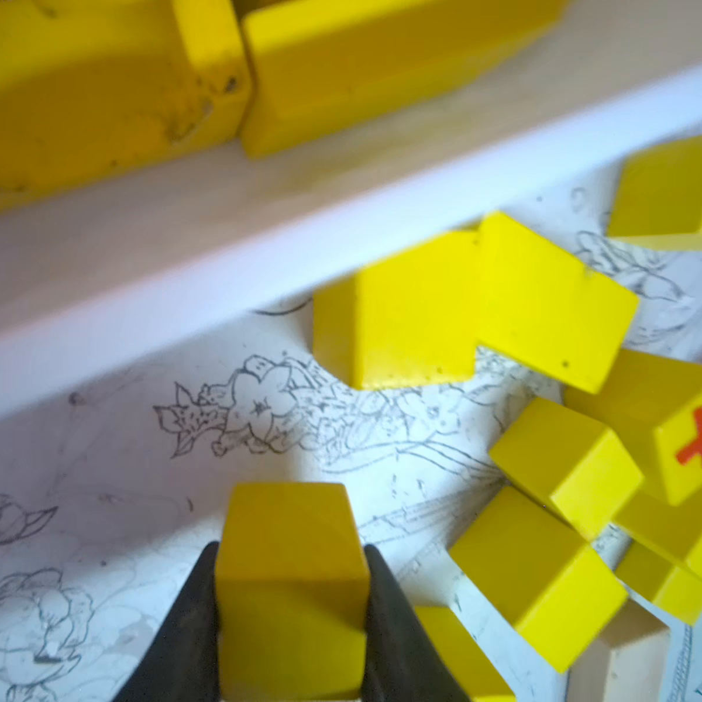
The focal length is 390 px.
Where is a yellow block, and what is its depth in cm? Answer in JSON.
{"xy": [290, 568], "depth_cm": 7.4}
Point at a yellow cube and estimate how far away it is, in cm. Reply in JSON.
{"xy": [559, 454], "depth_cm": 11.1}
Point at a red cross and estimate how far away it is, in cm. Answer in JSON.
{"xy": [699, 447], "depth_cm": 11.2}
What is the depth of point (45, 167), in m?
0.072
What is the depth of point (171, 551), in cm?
10.9
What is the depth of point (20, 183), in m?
0.071
